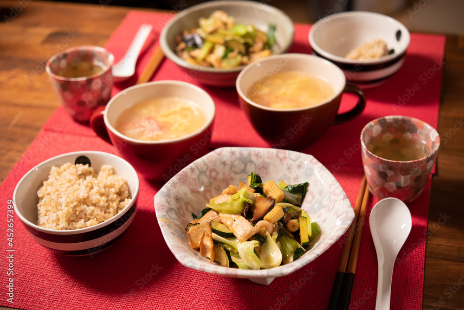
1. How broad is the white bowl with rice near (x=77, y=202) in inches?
4.6 inches
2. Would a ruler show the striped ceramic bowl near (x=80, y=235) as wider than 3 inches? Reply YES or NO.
YES
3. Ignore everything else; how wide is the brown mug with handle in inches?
5.5 inches
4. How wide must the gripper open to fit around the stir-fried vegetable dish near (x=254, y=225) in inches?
4.4 inches
